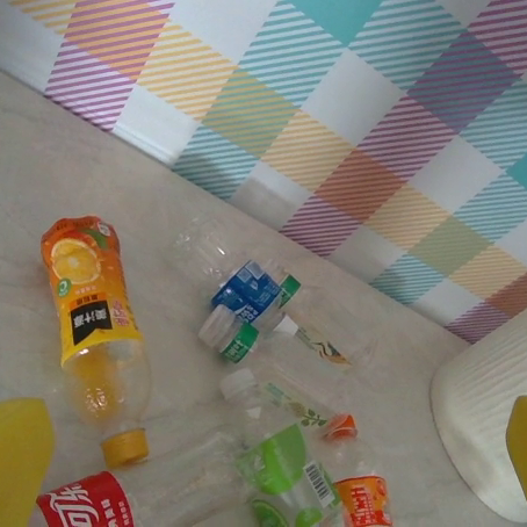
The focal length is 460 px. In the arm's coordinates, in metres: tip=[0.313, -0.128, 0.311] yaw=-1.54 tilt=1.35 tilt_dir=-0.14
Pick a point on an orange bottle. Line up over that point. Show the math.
Orange bottle: at (91, 318)
Going straight down, the gripper lands: below the picture
Error right in the picture ~ -0.007 m
Error up in the picture ~ 0.176 m
Picture right, in the arm's axes = (cos(yaw), sin(yaw)) = (cos(-1.54), sin(-1.54)) = (0.031, -1.000)
Picture up, in the arm's axes = (-sin(yaw), cos(yaw)) = (1.000, 0.031)
Move = error right * picture right + error up * picture up = -0.007 * (0.031, -1.000) + 0.176 * (1.000, 0.031) = (0.176, 0.012) m
Target = tip + move = (0.313, -0.128) + (0.176, 0.012) = (0.489, -0.116) m
Distance to move = sqrt(0.176**2 + 0.012**2) = 0.176 m
Already lined up (within 0.02 m)? 0.176 >= 0.02, so no
